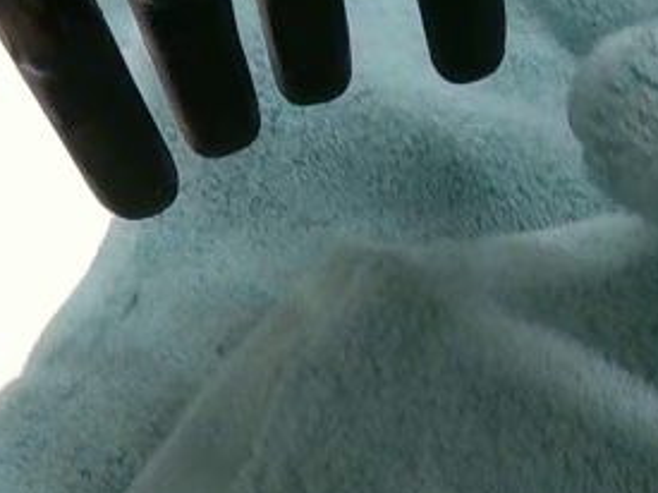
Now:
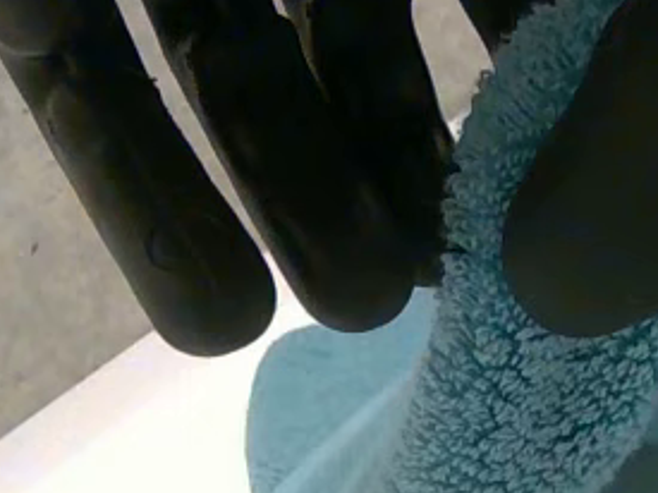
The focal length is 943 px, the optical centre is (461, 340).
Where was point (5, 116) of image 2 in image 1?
out of view
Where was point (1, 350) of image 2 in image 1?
out of view
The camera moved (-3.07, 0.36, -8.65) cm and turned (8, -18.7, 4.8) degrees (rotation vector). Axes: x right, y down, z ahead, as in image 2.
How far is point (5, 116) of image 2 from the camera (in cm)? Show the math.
In image 1: out of view, so can't triangulate
Depth ≈ 66.5 cm
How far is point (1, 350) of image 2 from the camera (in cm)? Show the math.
In image 1: out of view, so can't triangulate
Depth ≈ 69.6 cm
